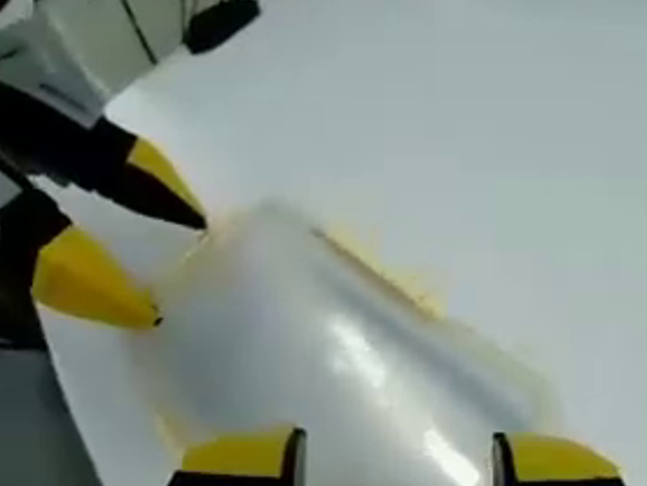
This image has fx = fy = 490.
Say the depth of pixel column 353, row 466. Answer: 214 millimetres
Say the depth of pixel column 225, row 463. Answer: 93 millimetres
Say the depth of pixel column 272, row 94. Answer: 425 millimetres
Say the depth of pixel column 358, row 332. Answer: 255 millimetres
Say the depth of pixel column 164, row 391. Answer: 280 millimetres
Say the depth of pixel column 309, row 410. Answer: 239 millimetres
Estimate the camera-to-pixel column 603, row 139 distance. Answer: 272 millimetres
